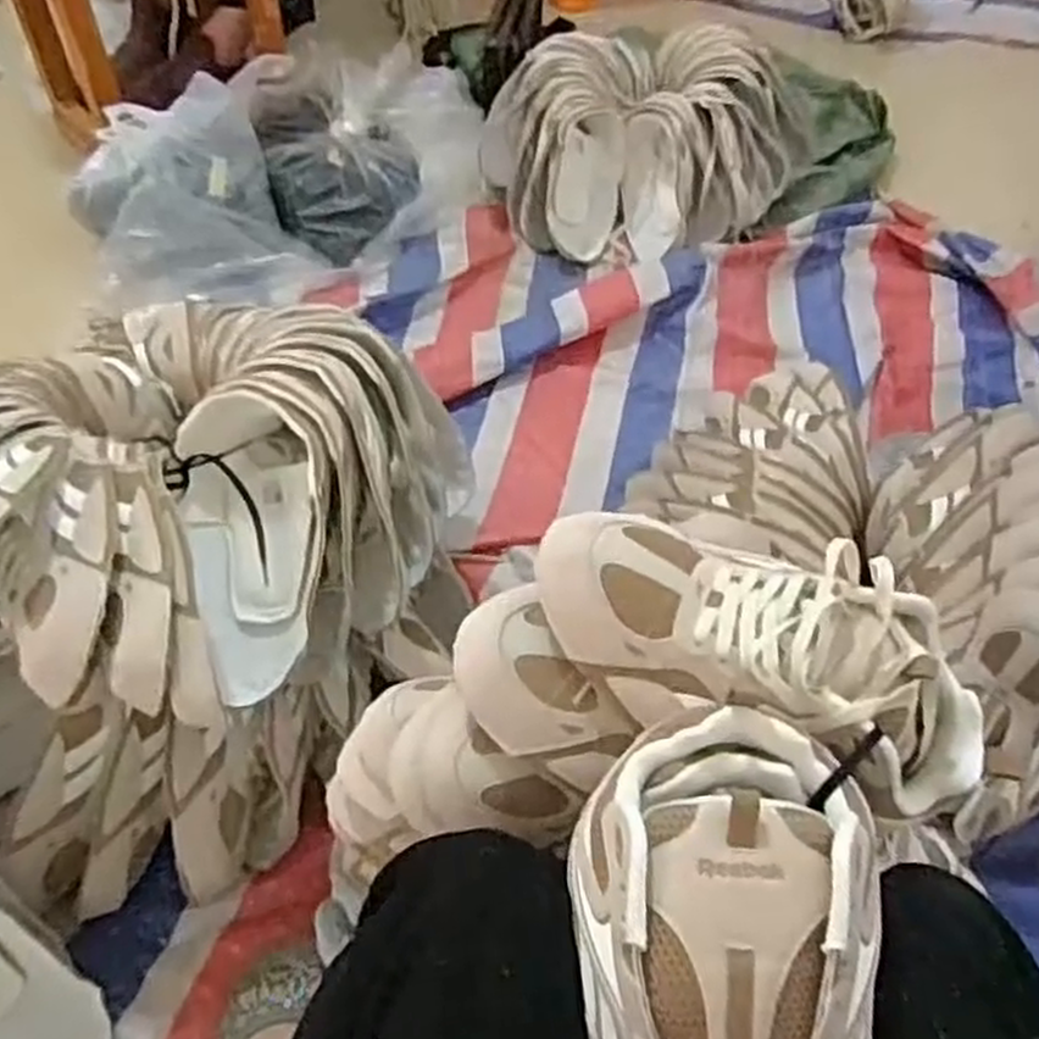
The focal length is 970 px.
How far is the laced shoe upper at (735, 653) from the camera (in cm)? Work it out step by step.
Edge pixels: (537, 560), (981, 713)
Actual size ≈ 25.8 cm
Apparent size = sqrt((981 - 537)^2 + (713 - 560)^2) = 470 px
Depth = focal length * actual size / apparent size = 970 * 25.8 / 470 = 53.2 cm
